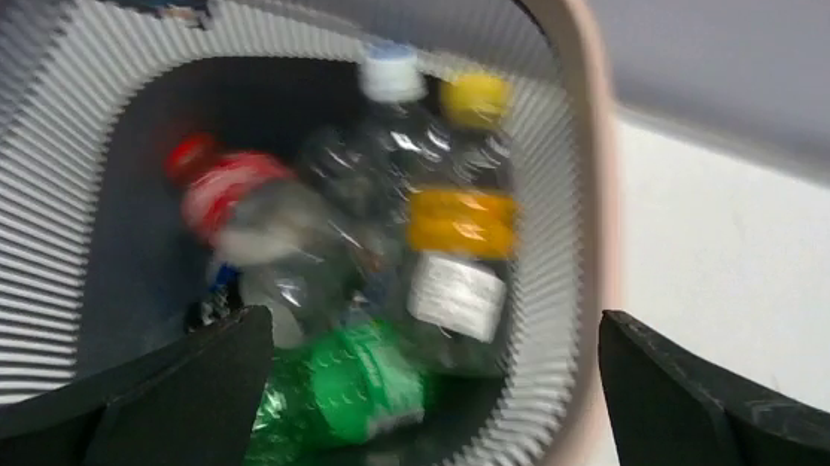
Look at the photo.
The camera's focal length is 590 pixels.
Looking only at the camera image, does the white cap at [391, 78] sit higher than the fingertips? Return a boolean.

True.

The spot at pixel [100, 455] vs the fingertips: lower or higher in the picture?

Lower.

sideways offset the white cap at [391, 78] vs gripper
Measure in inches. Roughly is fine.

1 in left.

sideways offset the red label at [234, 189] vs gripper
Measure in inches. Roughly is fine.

5 in left.

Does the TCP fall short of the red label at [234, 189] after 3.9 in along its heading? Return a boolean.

True

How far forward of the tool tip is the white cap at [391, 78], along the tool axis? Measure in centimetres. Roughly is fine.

18 cm.

